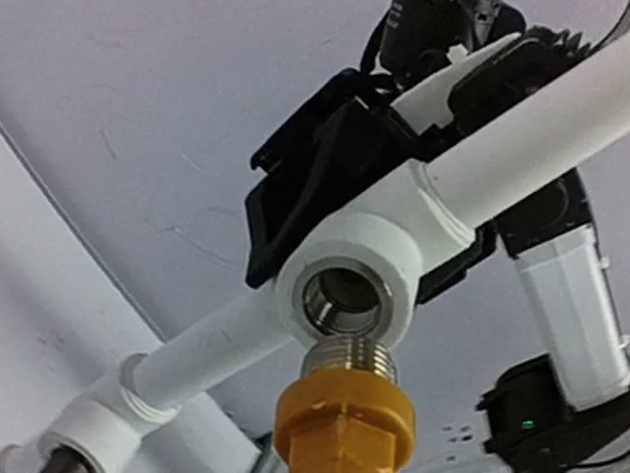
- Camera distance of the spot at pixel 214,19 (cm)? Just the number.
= 60.8
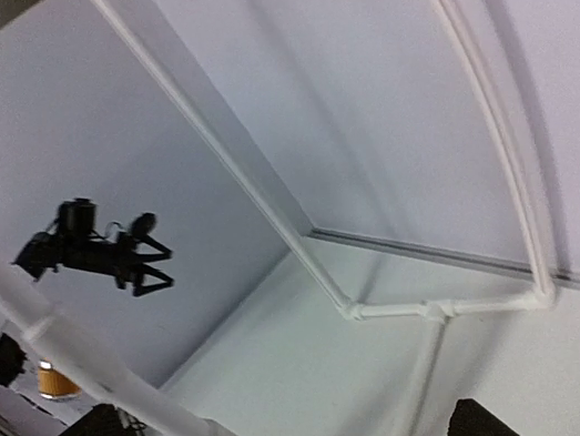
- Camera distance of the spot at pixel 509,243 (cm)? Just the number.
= 59.7
